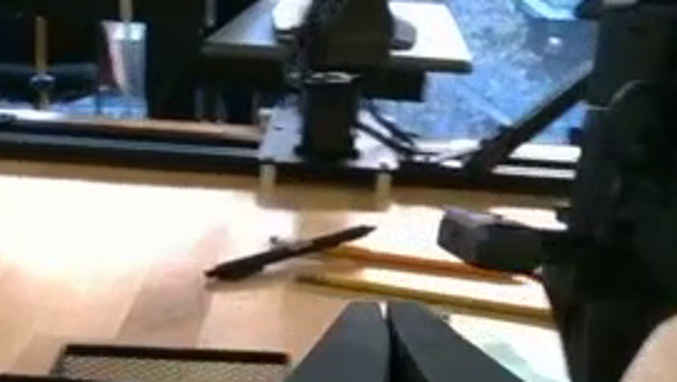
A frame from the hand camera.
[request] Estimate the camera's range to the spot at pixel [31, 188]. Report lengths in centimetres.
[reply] around 70.3 cm
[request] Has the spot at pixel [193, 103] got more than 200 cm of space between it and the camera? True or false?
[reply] false
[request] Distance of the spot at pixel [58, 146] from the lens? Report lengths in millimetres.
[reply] around 787 mm
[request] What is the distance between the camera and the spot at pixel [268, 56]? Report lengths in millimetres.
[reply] around 1112 mm
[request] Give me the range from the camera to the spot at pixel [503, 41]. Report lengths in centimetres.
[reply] around 231.3 cm
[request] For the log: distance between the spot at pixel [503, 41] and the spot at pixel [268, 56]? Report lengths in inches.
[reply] around 53.0 in
